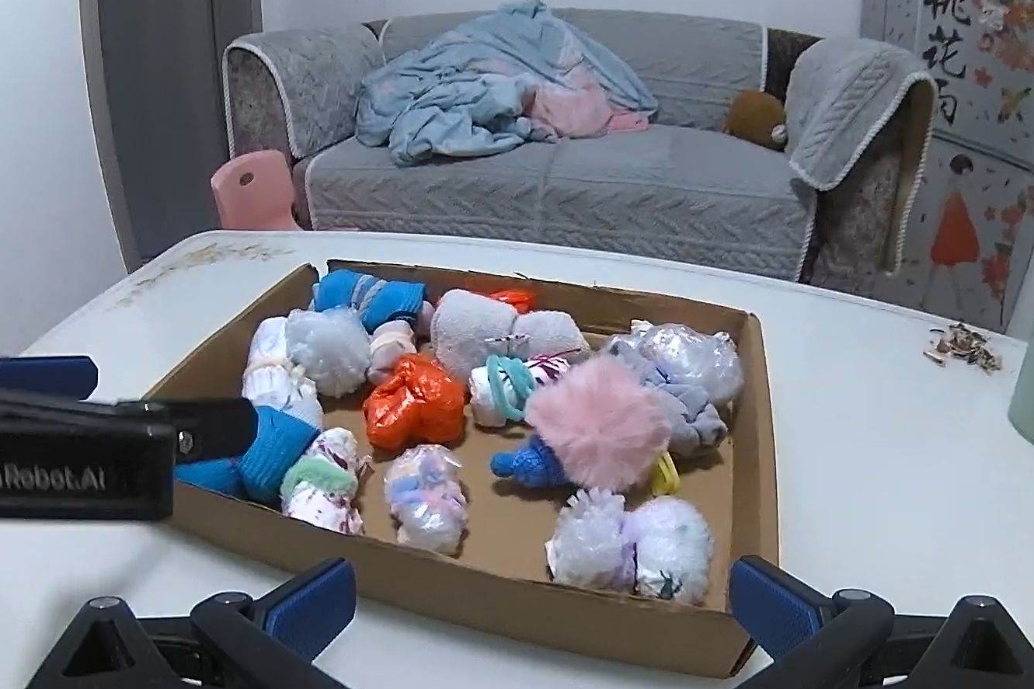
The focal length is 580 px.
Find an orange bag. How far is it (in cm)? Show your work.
Location: (419, 405)
Endpoints: (363, 410), (464, 392)
Span in the image = √((464 - 363)² + (410 - 392)²) = 103 px
Physical span ≈ 5.3 cm
Distance from the camera = focal length × physical span / span in the image = 580 × 5.3 / 103 = 29.8 cm
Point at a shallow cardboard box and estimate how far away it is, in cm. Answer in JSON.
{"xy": [496, 590], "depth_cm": 19.2}
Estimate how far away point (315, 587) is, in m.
0.105
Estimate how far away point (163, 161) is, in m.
1.607
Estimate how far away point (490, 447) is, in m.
0.298
